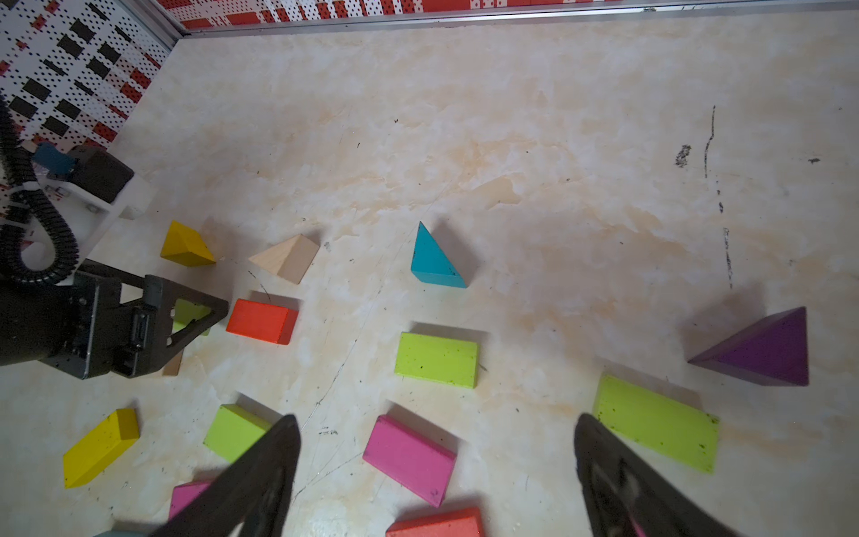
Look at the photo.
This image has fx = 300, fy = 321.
<question>For the hand to aim right at the magenta block @ x=410, y=457, up or down according to its camera?
Options: down | up</question>
<answer>down</answer>
<question>How far is the magenta block @ x=410, y=457 beyond where the jaws currently end, along the gripper axis?
Options: 17 cm | 28 cm | 6 cm | 10 cm</question>
<answer>6 cm</answer>
<question>How should I move, left or right, to get my gripper in line with the magenta block @ x=410, y=457?
Options: right | left</question>
<answer>left</answer>
